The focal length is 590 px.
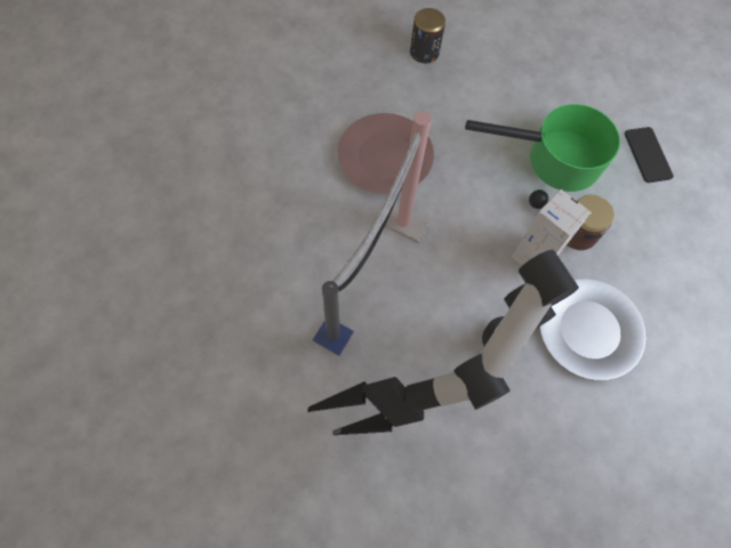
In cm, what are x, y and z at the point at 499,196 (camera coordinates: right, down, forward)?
(29.8, -17.1, 131.5)

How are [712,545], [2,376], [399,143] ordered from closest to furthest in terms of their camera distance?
[712,545] < [2,376] < [399,143]

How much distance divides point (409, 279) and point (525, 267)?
0.391 meters

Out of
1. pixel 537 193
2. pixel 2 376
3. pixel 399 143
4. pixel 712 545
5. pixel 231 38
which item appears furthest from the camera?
pixel 231 38

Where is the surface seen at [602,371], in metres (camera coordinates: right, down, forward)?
(0.462, 0.190, 1.152)

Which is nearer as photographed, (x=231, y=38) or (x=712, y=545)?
(x=712, y=545)

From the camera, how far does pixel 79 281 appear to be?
1.207 m

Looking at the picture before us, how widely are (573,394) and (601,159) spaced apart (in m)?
0.555

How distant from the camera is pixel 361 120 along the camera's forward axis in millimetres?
1365

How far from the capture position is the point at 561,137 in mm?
1379

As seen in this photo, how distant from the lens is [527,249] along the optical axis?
1191 mm

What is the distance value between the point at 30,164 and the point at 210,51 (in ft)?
1.621

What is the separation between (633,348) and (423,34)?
83.2 cm

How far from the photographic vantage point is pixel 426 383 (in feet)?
3.049

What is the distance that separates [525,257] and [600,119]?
375mm

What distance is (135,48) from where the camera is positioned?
1.450 meters

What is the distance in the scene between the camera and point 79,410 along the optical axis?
110.6 centimetres

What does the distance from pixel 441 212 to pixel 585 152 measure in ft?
1.239

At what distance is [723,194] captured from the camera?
133.5 cm

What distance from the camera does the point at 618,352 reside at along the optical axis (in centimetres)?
117.5

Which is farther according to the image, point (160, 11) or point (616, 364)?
point (160, 11)

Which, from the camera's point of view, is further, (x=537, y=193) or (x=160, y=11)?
(x=160, y=11)

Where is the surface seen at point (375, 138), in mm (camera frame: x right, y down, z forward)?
(22, -312, 1362)
